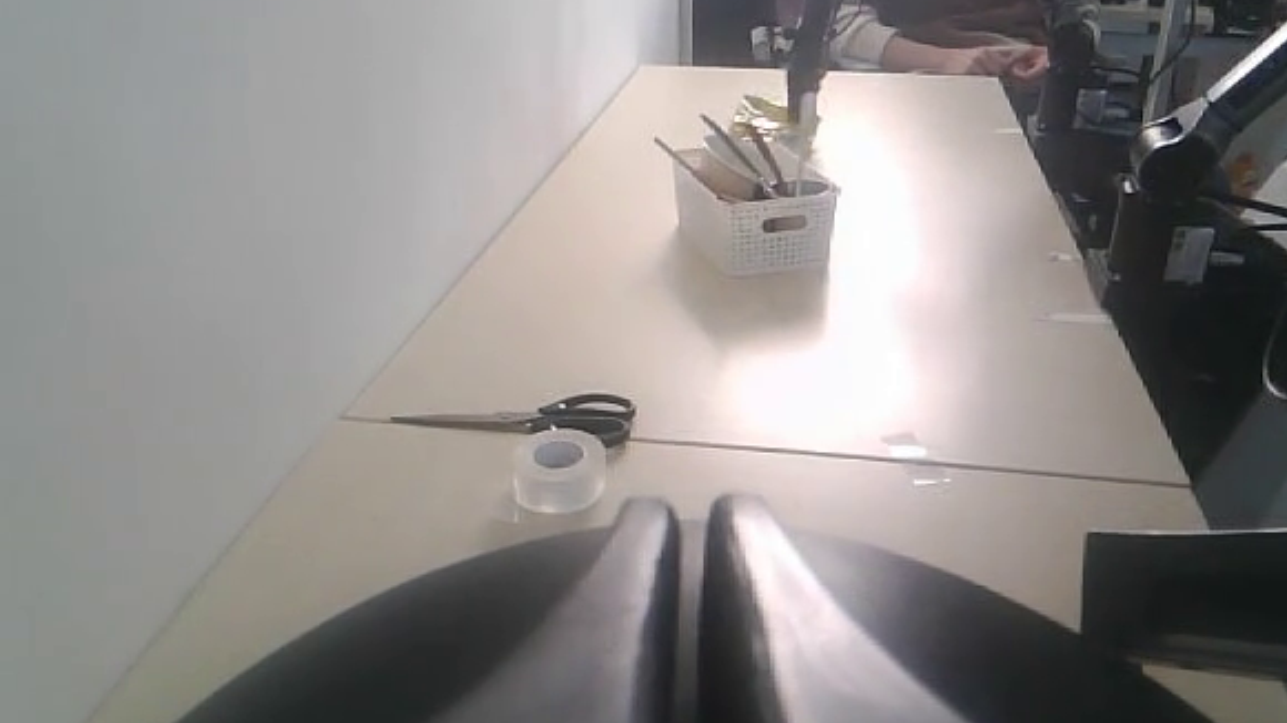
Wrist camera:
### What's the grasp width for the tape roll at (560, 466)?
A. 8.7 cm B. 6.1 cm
B

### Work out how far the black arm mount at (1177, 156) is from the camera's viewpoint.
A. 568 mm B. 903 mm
B

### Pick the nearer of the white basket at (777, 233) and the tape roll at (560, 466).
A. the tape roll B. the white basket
A

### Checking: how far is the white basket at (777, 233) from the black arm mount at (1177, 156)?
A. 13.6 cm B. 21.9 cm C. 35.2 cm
C

